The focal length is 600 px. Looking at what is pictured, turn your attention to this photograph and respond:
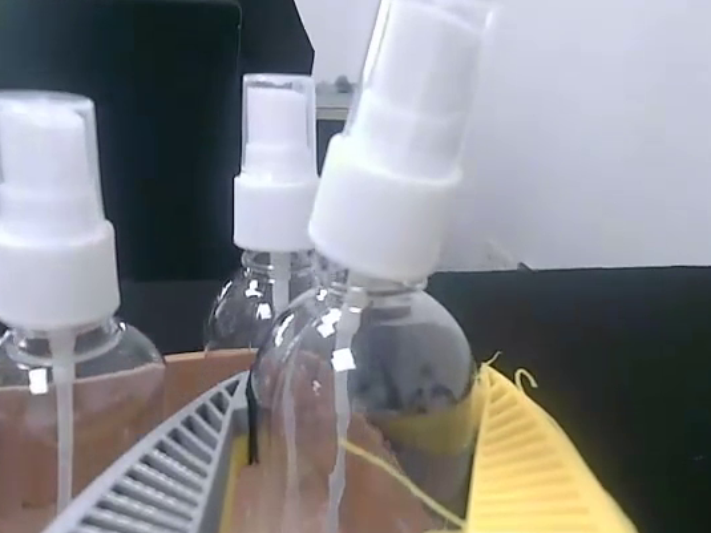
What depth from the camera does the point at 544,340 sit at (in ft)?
1.33

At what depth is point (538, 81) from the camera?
1.37 metres

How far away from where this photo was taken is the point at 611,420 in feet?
1.11

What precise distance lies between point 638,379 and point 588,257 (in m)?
0.92

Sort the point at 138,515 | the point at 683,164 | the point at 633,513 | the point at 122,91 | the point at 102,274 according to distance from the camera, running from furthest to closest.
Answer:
1. the point at 683,164
2. the point at 122,91
3. the point at 633,513
4. the point at 102,274
5. the point at 138,515

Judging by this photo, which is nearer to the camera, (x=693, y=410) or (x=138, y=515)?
(x=138, y=515)

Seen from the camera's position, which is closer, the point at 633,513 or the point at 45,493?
the point at 45,493

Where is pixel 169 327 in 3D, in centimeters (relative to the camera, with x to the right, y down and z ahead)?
(-11.7, 3.8, 37.6)

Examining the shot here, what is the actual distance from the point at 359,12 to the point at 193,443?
1705 mm

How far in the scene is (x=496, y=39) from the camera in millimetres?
1513

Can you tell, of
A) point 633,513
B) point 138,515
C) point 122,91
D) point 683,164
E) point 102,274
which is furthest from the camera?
point 683,164

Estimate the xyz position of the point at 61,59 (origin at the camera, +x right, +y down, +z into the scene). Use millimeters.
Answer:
(-250, -176, 513)

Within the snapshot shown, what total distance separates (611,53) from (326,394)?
121.7 cm

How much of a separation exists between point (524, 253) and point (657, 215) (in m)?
0.43

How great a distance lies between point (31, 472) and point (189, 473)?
0.179 feet

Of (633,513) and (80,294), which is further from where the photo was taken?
(633,513)

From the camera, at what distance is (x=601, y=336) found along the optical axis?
412 millimetres

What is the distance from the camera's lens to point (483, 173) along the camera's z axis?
1.61 metres

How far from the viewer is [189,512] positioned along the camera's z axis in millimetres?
87

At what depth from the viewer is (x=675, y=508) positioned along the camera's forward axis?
275mm

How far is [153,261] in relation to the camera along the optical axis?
60.2 centimetres

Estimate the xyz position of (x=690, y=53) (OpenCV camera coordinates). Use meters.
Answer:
(0.518, -0.329, 0.969)

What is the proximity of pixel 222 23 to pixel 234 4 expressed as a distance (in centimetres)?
1.9
